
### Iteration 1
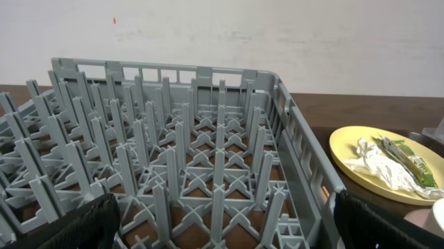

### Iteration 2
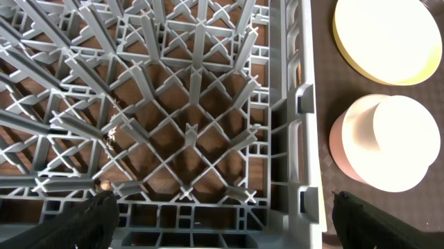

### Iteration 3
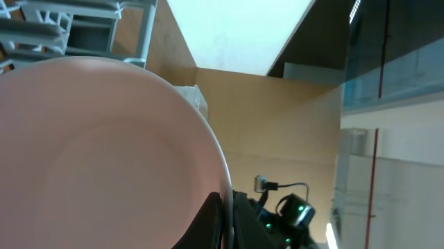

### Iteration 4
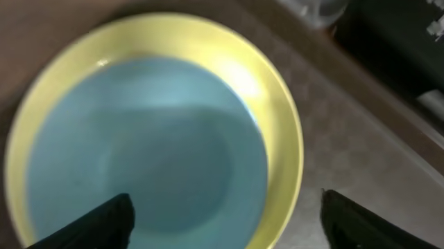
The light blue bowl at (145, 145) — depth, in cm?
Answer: 16.5
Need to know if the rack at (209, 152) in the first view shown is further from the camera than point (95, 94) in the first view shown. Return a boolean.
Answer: False
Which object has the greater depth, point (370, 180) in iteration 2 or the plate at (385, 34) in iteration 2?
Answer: plate at (385, 34) in iteration 2
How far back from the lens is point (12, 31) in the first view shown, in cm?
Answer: 51.3
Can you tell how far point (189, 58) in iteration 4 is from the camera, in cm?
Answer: 17.1
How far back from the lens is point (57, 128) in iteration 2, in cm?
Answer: 24.7
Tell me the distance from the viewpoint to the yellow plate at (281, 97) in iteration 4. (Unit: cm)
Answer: 15.2
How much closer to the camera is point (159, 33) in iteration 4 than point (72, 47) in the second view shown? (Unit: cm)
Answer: 10.9
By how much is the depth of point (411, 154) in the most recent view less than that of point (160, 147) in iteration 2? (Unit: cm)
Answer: 11.2
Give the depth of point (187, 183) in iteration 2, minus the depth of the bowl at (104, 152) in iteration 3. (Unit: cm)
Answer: 13.0
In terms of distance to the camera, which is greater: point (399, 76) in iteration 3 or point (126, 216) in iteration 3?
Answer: point (399, 76) in iteration 3
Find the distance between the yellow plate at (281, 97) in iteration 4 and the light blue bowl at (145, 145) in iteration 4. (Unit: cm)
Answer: 10.2
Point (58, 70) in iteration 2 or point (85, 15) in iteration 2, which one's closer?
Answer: point (85, 15) in iteration 2
